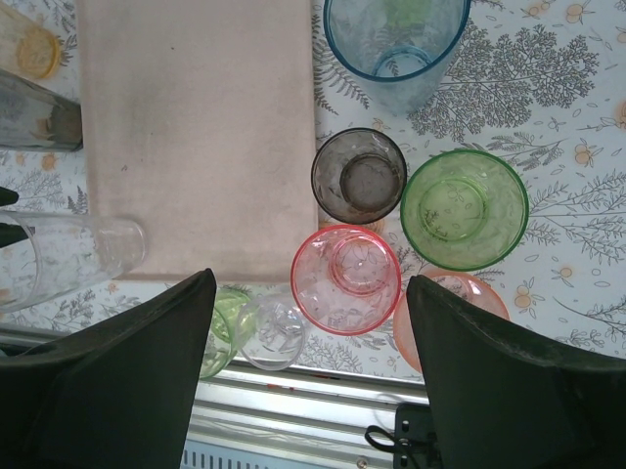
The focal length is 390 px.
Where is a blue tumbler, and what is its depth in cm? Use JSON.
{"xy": [395, 45], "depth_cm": 35.2}
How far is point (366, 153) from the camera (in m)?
0.355
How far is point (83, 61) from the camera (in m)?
0.436
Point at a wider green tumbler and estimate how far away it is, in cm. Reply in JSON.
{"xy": [465, 208], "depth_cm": 34.4}
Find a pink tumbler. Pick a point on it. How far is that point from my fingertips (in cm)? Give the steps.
Where the fingertips would meet: pixel (310, 282), depth: about 14.9 cm
Pink tumbler: pixel (346, 280), depth: about 36.6 cm
Forward = object depth - fingertip depth = 36.6 - 14.9 = 21.7 cm
Right of the fingertips: about 3.2 cm
Down from the fingertips: about 2.6 cm
Distance = sqrt(forward^2 + right^2 + down^2) = sqrt(21.7^2 + 3.2^2 + 2.6^2) = 22.1 cm
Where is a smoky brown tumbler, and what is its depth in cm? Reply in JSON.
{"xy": [358, 177], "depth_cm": 36.5}
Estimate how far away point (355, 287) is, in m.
0.364
